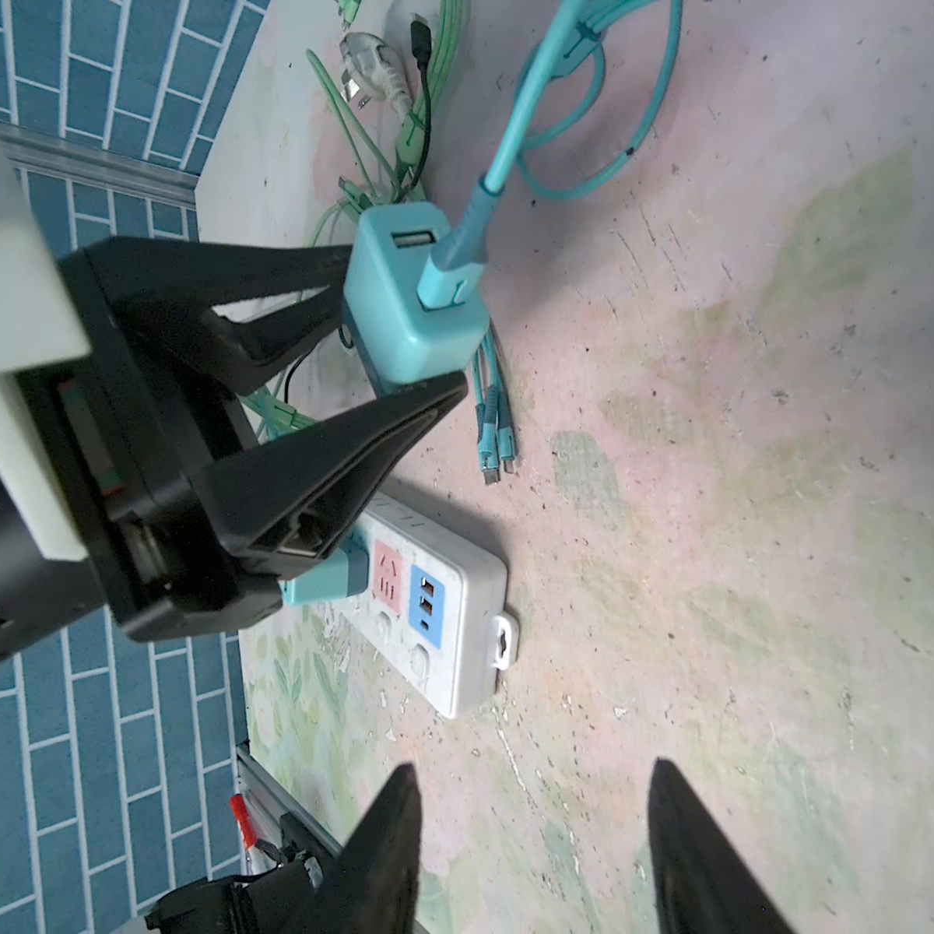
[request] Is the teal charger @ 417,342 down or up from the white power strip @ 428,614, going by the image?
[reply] up
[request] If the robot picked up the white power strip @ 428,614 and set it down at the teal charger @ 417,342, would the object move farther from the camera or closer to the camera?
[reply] closer
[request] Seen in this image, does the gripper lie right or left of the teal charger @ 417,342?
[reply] right
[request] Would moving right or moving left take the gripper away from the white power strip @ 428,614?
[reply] right
